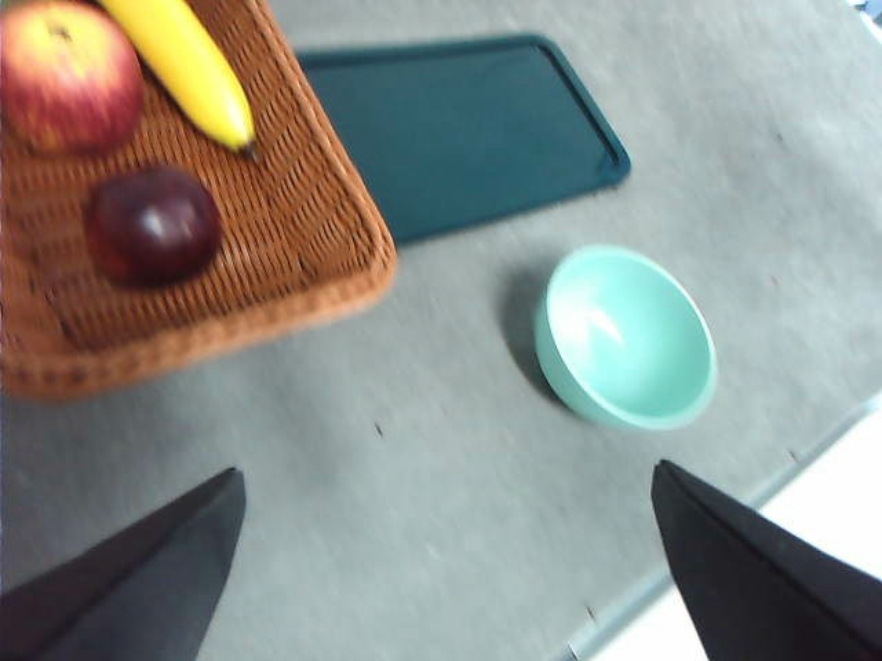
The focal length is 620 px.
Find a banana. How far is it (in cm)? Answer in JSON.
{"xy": [163, 28], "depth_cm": 34.9}
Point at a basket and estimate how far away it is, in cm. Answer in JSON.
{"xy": [308, 251], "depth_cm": 37.4}
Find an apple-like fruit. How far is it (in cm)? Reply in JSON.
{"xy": [72, 83], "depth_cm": 30.0}
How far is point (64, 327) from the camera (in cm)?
31.2
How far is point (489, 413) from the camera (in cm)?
39.3
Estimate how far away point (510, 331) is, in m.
0.426
